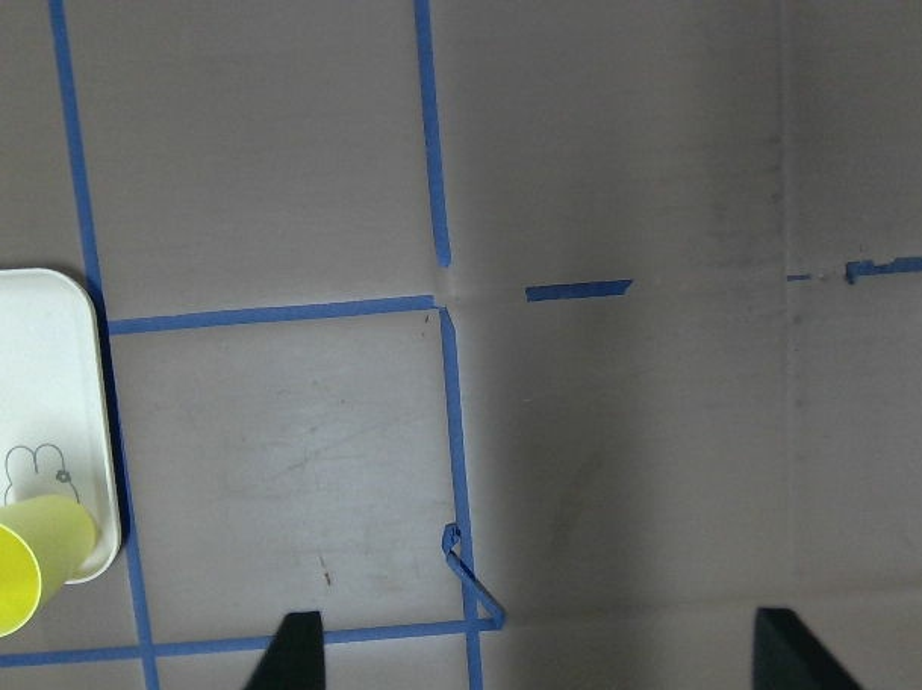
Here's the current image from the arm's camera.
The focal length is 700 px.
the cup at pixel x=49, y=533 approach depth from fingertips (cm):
27.8
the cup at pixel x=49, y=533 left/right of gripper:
left
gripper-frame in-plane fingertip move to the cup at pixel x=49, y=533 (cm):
left by 29.2 / down by 7.9
